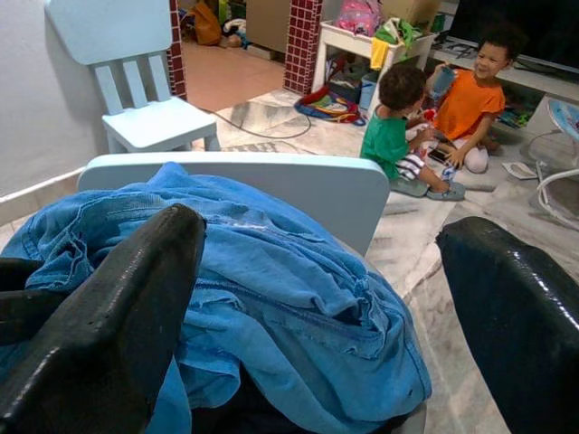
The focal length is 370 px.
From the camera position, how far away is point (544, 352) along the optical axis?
6.4 centimetres

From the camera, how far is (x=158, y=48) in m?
1.186

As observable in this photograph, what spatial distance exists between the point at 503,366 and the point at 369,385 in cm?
17.9

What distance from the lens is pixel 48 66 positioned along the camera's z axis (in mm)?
1049

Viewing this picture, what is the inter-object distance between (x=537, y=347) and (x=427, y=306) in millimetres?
1073

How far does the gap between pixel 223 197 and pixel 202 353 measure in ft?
0.355

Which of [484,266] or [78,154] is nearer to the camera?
[484,266]

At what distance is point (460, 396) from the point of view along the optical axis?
0.877 meters

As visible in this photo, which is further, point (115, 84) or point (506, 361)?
point (115, 84)

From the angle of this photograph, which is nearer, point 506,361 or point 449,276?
point 506,361

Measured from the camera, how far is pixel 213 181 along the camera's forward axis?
11.98 inches

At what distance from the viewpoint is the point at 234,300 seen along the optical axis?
0.700 feet

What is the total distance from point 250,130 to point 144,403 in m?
1.632

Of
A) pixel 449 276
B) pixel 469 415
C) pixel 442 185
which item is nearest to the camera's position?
pixel 449 276

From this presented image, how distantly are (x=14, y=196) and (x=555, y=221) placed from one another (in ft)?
6.067

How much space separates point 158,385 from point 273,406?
16.2 cm

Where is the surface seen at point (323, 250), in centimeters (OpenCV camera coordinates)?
(2.2, 2.4, 24.6)

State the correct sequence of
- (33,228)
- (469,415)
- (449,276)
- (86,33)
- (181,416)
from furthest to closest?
(86,33) > (469,415) > (33,228) > (181,416) > (449,276)

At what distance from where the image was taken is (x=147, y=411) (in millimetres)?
71

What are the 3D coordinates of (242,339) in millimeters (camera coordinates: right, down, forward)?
(-27, 69, 205)

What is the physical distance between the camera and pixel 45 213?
23.9 cm

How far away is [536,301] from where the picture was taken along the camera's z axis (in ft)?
0.220

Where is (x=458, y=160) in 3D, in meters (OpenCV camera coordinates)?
(0.700, -0.230, 1.543)
